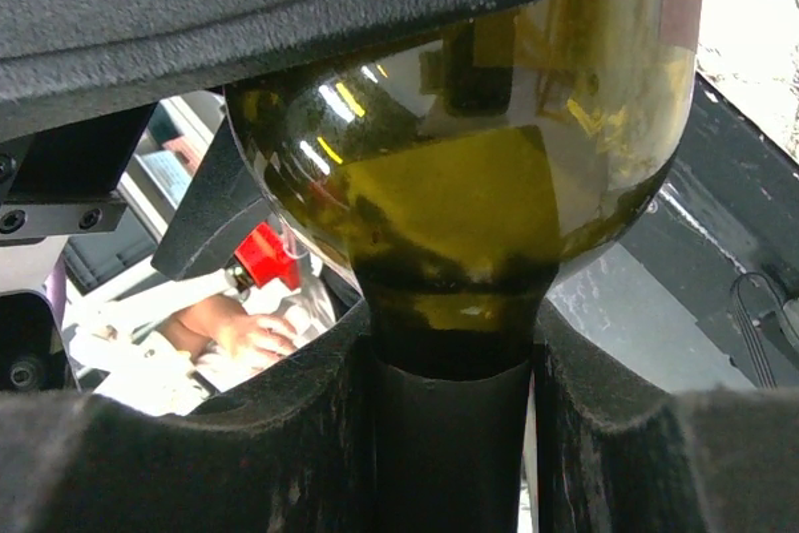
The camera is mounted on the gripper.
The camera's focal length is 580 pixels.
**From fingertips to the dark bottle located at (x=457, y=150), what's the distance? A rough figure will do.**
about 8cm

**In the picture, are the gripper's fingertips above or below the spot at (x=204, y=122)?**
below

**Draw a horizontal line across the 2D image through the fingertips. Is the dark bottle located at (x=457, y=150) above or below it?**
above

